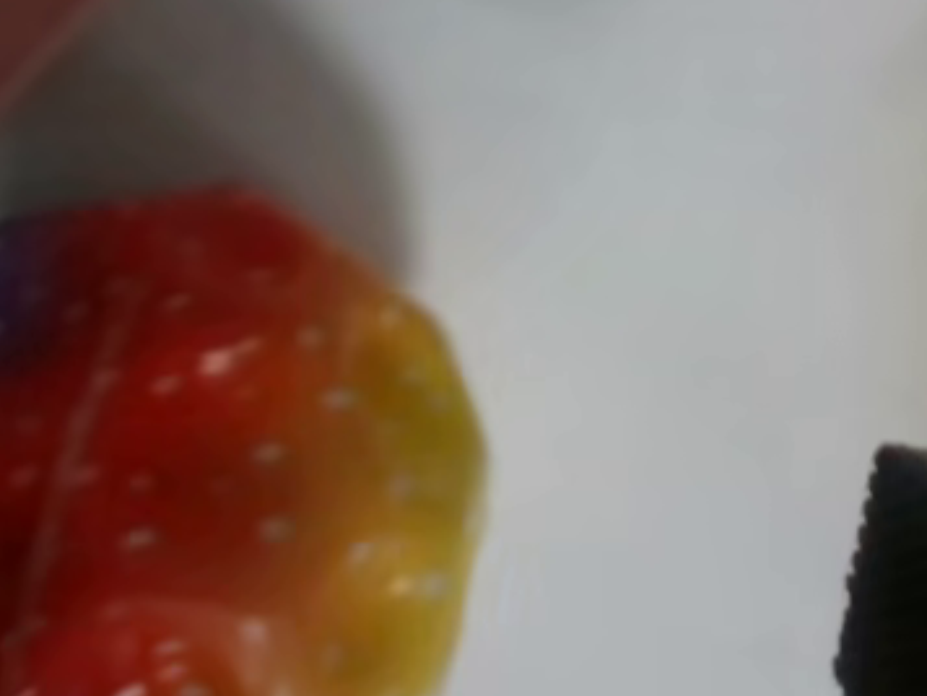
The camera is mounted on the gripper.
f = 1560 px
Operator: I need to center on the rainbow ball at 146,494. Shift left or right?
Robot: Left, no doubt.
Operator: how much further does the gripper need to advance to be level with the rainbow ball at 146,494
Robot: About 0.9 centimeters along the axis.
